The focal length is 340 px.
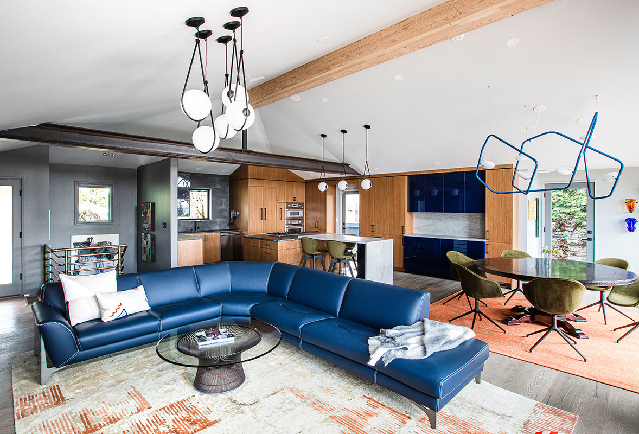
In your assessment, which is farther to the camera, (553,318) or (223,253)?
(223,253)

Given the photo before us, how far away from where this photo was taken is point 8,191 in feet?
18.2

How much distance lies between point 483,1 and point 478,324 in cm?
351

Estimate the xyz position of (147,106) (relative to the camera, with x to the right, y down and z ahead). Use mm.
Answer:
(-2100, -1346, 4207)

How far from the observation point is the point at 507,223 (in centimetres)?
632

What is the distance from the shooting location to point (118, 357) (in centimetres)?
328

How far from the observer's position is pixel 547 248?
4641 millimetres

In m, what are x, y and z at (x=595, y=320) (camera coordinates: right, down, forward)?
(3.53, 1.33, 4.40)

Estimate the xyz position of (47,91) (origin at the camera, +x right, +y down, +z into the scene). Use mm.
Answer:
(-2132, -980, 2703)

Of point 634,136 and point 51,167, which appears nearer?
point 634,136

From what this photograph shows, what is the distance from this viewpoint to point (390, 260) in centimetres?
631

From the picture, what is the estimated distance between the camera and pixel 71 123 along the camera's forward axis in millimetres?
4520

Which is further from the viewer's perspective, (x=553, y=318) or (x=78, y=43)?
(x=553, y=318)

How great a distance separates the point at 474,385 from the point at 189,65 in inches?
140

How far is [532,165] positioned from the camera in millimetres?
6312

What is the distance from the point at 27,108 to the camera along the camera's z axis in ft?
10.0

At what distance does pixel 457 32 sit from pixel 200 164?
6.72m

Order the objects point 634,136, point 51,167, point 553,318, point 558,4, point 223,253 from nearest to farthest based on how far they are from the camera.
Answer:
point 558,4 → point 553,318 → point 634,136 → point 51,167 → point 223,253

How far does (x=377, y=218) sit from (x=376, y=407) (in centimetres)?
619

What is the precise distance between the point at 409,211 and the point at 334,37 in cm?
549

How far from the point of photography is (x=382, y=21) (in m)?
2.88

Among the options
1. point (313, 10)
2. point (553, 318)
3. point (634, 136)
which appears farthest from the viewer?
point (634, 136)

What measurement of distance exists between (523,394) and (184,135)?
6.20 meters
